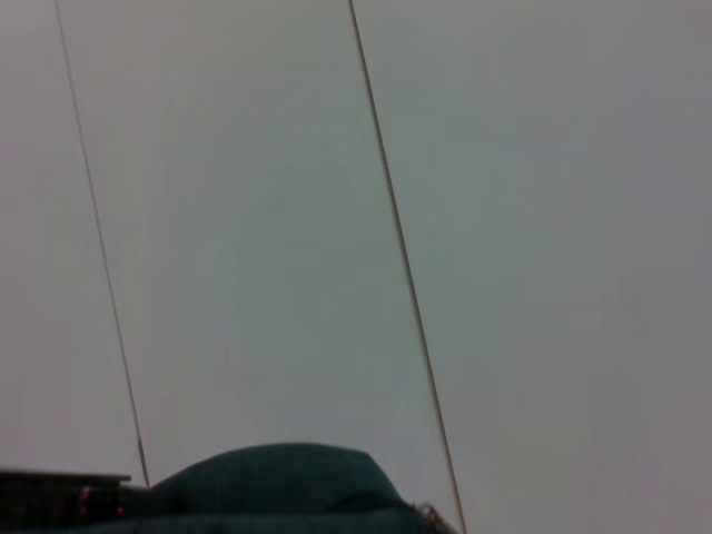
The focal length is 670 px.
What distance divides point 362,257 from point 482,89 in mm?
161

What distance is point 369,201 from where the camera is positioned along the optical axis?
0.543 m

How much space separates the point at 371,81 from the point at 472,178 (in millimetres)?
116

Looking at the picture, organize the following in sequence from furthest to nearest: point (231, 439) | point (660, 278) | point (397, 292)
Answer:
point (231, 439)
point (397, 292)
point (660, 278)

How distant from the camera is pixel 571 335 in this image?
1.531 feet

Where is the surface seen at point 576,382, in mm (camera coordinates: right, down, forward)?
(147, 78, 466)

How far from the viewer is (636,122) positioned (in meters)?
0.438

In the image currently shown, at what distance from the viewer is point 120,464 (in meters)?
0.730

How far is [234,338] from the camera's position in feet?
2.070

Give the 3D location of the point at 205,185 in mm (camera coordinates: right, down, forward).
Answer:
(-149, -79, 634)

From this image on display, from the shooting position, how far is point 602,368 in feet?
1.498

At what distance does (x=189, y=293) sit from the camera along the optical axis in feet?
2.159

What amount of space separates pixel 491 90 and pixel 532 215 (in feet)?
0.310

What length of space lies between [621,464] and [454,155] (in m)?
0.244

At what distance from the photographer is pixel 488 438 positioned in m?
0.502

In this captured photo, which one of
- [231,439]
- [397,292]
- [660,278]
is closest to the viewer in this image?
[660,278]

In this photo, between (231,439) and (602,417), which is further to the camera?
(231,439)

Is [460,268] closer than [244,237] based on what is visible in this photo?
Yes

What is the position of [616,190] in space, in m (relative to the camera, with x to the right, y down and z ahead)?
(0.167, -0.052, 0.447)

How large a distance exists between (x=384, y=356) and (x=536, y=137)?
0.207m

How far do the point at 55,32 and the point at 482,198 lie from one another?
51.9 cm

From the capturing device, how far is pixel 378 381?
549 mm

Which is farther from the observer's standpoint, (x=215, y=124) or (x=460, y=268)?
(x=215, y=124)
